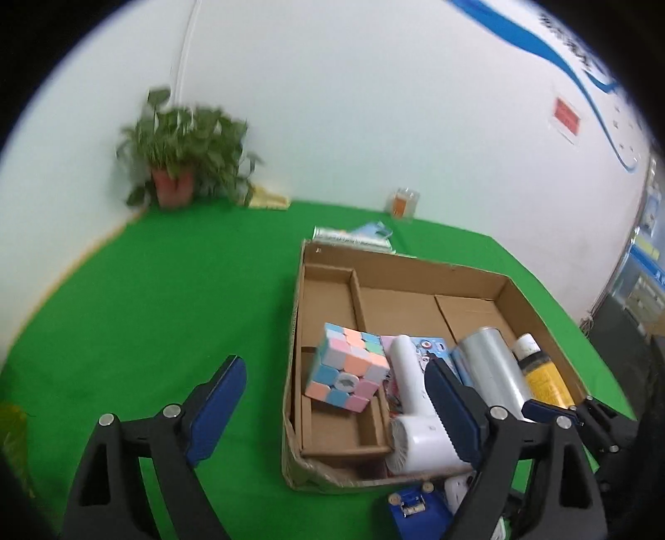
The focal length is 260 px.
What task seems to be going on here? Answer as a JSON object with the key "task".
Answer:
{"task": "picking items up from or placing them into a cardboard box on a table"}
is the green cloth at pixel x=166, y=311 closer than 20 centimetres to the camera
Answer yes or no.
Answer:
no
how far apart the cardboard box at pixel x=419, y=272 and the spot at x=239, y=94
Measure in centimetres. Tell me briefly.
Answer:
roughly 85.9 centimetres
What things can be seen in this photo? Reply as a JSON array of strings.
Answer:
["potted plant", "green table covering", "cardboard box", "pastel puzzle cube", "white cylindrical objects", "silver cylinder", "yellow bottle with white cap", "small clear container with orange on it", "black and blue gripper fingers", "white wall with blue design"]
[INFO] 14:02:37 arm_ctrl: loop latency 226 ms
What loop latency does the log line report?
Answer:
226 ms
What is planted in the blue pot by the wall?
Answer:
A leafy green plant, but the pot is reddish-brown.
